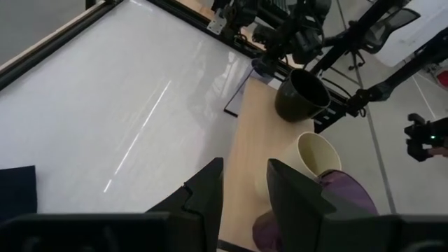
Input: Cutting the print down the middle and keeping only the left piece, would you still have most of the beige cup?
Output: No
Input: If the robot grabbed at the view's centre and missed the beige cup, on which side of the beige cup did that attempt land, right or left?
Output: Left
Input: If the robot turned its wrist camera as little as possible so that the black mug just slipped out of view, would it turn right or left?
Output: Left
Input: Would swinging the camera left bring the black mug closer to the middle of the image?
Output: No
